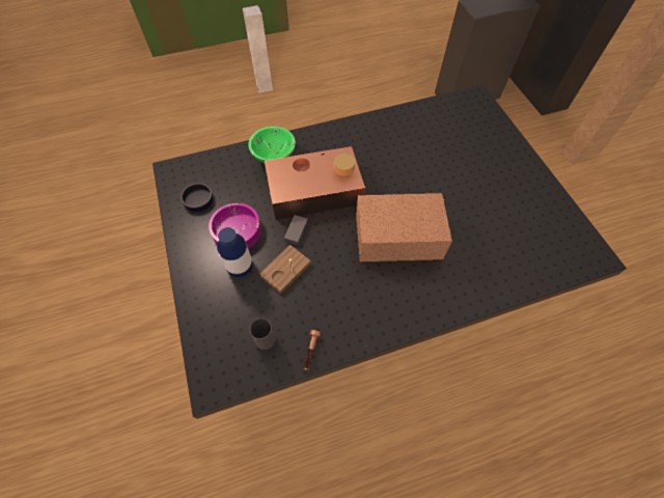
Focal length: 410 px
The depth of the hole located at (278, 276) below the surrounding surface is 0.6cm.
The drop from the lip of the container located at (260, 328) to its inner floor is 5.0cm.
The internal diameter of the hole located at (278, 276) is 2.4cm.
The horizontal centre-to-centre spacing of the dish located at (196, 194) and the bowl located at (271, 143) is 18.8cm.
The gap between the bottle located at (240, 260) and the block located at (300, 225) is 7.2cm.
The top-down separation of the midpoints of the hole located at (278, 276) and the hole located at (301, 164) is 23.1cm.
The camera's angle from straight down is 30°.
